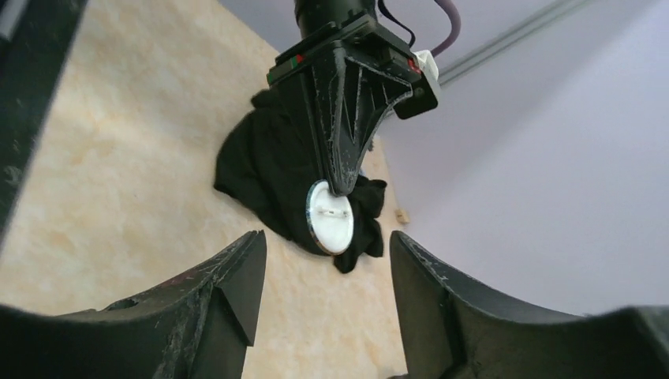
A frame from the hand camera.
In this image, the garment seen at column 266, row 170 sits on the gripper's left.
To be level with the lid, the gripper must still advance 3.7 cm.
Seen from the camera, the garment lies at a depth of 45.1 cm.
